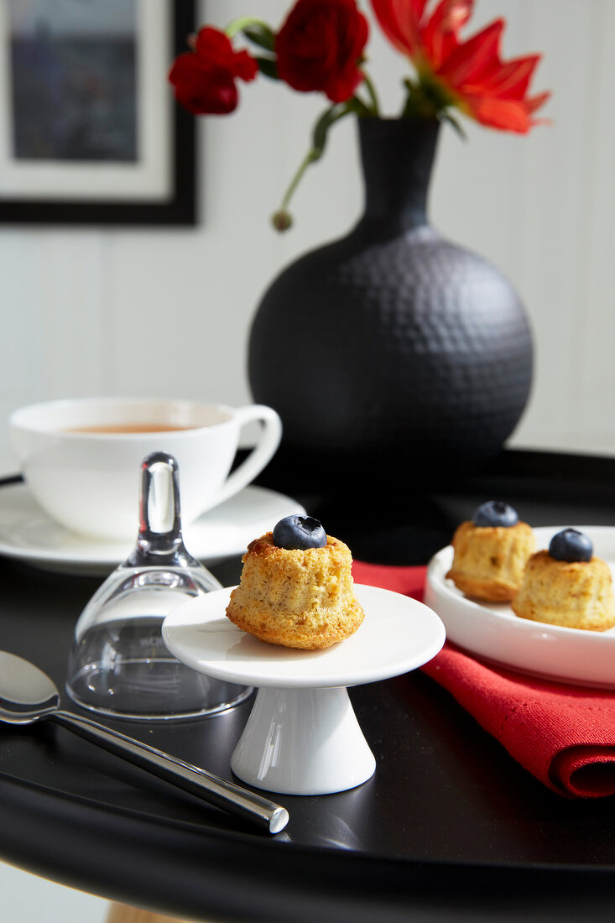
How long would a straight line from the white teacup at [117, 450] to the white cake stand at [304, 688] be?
10.4 in
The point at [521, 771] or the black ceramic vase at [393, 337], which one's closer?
The point at [521, 771]
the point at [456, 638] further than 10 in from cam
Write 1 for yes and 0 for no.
1
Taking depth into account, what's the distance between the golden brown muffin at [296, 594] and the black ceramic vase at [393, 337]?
14.2 in
